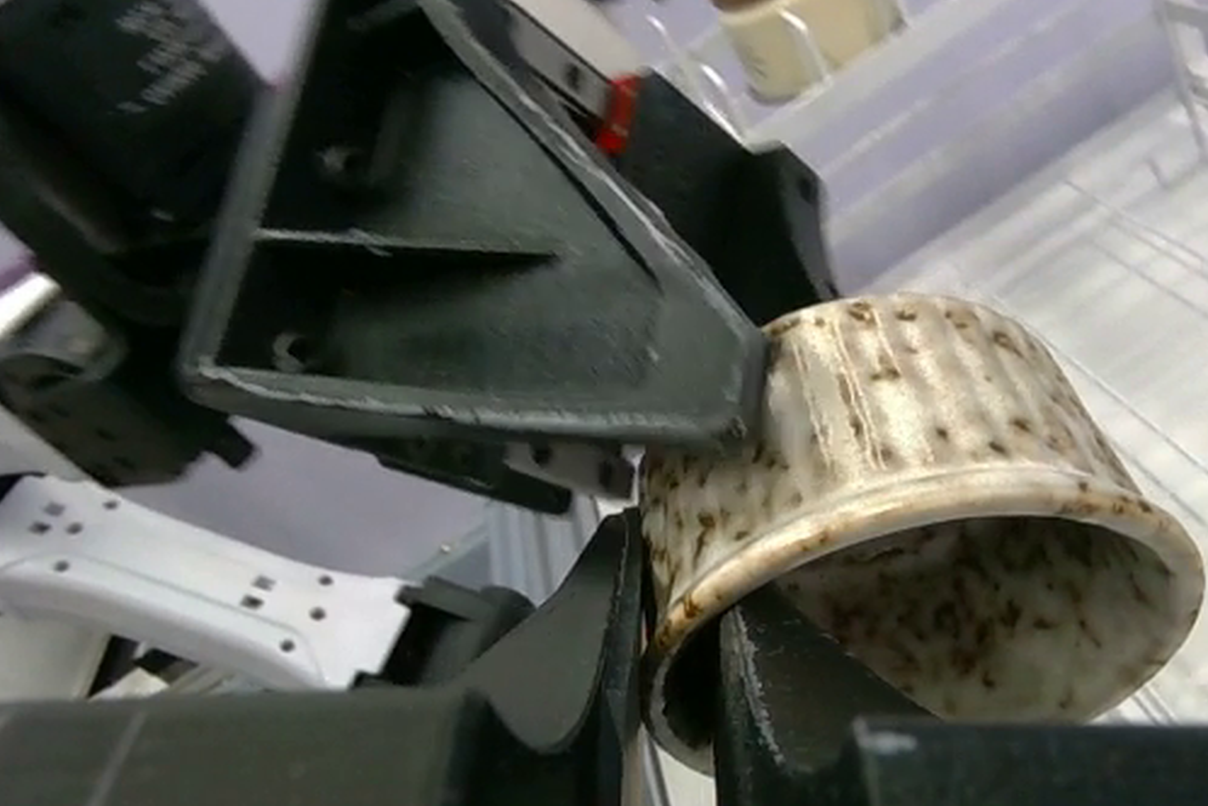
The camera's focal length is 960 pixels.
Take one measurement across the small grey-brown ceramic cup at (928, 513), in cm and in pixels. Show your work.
Physical span ≈ 5.6 cm
Edge pixels: (649, 550), (1135, 487)
Span in pixels = sqrt((1135 - 649)^2 + (550 - 487)^2) = 490 px
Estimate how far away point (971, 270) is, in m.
0.647
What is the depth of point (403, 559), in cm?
75.8
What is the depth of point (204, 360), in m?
0.130
